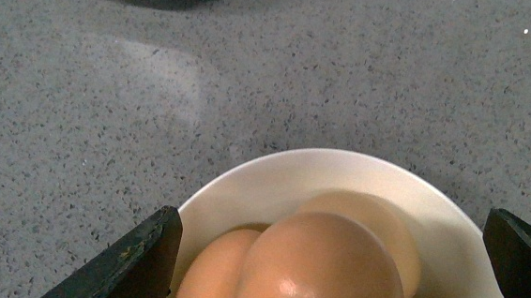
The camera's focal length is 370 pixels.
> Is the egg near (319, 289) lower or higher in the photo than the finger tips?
Lower
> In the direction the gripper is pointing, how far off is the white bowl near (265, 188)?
39mm
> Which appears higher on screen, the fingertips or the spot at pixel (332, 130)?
The spot at pixel (332, 130)
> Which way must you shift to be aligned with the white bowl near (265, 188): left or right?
Left
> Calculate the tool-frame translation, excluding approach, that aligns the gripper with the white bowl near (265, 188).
20mm to the left, 20mm down
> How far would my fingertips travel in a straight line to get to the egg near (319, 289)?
21mm
